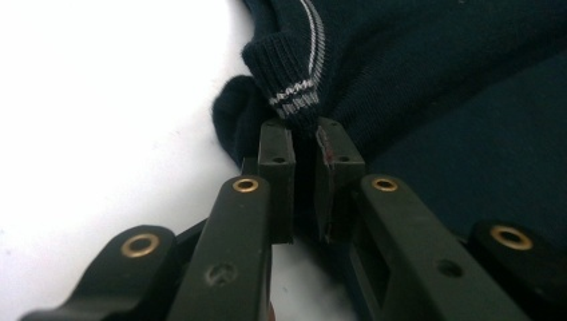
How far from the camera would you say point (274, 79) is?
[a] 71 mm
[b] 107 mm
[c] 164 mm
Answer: [b] 107 mm
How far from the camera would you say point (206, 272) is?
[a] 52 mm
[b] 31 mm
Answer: [a] 52 mm
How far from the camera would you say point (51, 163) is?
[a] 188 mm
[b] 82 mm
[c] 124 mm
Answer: [c] 124 mm
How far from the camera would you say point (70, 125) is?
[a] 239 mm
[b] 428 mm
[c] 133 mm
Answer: [c] 133 mm
